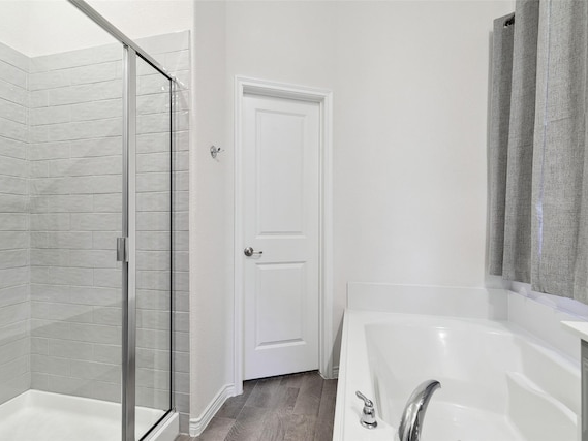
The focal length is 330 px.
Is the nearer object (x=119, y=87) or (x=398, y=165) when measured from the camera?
(x=119, y=87)

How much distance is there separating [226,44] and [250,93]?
1.07 ft

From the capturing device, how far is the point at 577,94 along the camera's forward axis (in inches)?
57.5

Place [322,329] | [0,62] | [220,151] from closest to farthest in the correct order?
[0,62], [220,151], [322,329]

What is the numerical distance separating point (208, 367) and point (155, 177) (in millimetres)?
1075

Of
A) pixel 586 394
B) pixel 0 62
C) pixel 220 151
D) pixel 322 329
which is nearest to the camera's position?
pixel 586 394

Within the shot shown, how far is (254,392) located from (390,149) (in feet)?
6.07

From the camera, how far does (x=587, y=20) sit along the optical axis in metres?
1.41

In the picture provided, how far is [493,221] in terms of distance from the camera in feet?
6.70

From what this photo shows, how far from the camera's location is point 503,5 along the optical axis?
212cm

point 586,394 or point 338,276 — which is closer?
point 586,394

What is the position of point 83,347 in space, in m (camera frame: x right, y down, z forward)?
(-1.00, 0.60, 1.51)

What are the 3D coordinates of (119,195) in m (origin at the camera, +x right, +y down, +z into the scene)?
(-0.80, -0.11, 1.47)

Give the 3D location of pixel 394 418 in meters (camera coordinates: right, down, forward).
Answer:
(0.49, 0.98, 1.66)

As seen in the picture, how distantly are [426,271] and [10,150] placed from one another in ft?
7.85

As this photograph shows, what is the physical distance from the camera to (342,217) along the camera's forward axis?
7.65ft

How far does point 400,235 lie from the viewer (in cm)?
226

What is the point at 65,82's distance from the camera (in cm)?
156

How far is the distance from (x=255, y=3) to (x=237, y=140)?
920 mm

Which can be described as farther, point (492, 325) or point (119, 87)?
point (492, 325)

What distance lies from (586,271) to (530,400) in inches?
25.8

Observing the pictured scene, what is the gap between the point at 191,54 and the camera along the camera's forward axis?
1.66 meters

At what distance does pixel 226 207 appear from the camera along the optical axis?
6.88 feet
